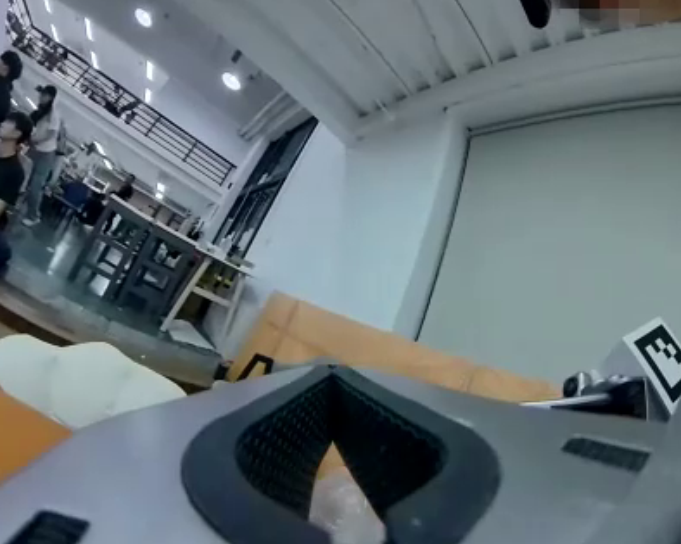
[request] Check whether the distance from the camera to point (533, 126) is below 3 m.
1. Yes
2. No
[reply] 1
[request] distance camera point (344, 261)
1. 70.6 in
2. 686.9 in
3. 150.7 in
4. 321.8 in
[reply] 1
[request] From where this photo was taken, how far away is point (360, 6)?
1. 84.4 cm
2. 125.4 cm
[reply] 2
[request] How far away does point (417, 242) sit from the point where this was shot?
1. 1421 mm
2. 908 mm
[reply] 1
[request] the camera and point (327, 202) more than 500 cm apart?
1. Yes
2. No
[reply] 2
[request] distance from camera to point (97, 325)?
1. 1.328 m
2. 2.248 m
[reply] 1
